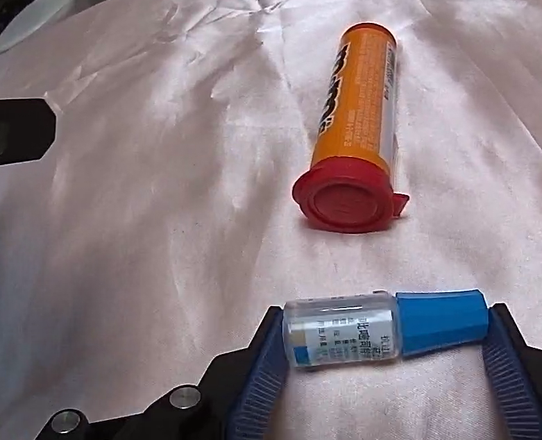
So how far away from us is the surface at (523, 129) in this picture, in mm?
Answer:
147 millimeters.
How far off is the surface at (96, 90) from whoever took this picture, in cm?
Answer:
25 centimeters.
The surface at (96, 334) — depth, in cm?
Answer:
15 centimeters.
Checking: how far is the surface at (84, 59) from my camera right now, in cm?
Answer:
29 centimeters.
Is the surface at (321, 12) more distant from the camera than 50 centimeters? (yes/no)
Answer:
No.
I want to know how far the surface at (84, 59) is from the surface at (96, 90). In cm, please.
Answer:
6 centimeters.
